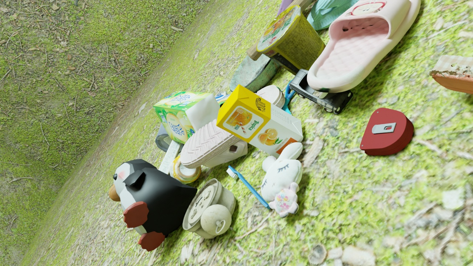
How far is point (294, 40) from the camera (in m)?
0.533
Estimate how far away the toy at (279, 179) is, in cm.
46.4
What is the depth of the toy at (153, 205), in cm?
68.3
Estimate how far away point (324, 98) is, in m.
0.480
